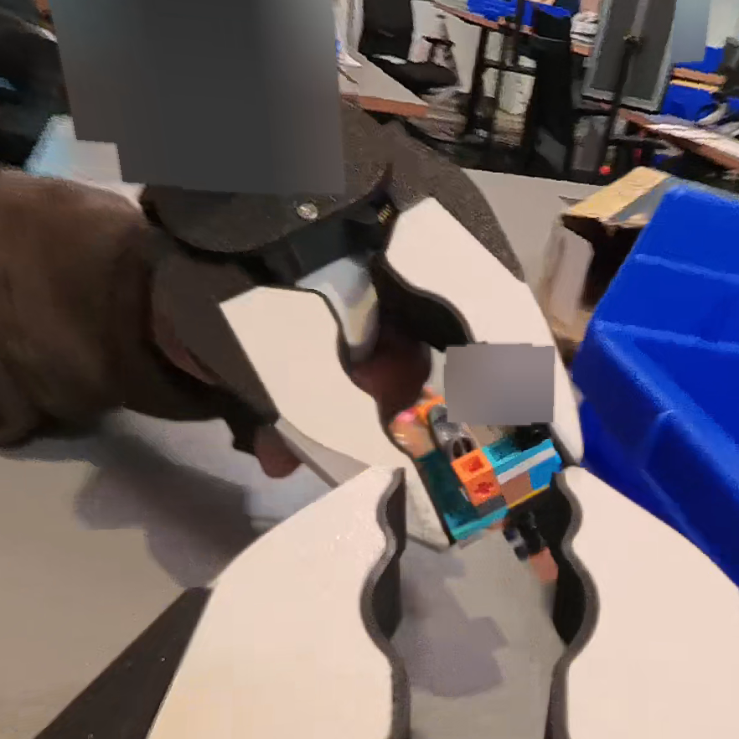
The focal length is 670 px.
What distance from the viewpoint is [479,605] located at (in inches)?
10.19

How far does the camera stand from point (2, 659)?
22.4cm

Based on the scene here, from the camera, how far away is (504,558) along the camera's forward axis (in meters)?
0.285

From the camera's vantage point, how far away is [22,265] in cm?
29.1

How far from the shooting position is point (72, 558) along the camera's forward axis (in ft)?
0.876

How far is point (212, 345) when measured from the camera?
0.662ft

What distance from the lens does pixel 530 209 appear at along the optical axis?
83.8 cm

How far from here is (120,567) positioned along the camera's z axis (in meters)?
0.265
